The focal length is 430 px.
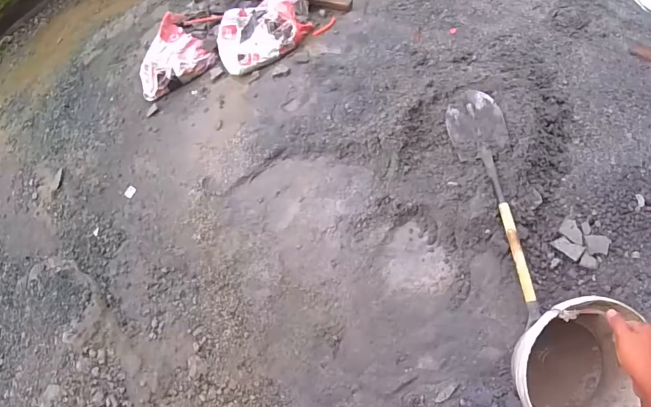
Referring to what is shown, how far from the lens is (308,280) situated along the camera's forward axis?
1.56 m

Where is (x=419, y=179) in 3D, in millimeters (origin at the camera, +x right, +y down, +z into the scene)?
(350, -94, 1581)

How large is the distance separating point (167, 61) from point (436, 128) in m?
1.30

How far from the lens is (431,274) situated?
1.51 metres

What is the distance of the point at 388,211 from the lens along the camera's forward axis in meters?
1.61

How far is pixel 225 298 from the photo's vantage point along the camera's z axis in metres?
1.56

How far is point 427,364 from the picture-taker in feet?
4.34

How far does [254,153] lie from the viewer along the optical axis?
1813 mm

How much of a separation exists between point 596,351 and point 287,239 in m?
1.16

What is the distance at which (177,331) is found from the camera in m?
1.52

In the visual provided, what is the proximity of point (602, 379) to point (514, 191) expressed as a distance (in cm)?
73.2

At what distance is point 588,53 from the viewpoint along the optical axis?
1.61m

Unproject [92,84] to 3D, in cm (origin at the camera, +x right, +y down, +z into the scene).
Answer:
(-132.5, -70.6, 208.2)

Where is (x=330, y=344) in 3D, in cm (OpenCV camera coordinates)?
(0.8, 48.6, 143.6)

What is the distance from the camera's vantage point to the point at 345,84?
1.87 meters
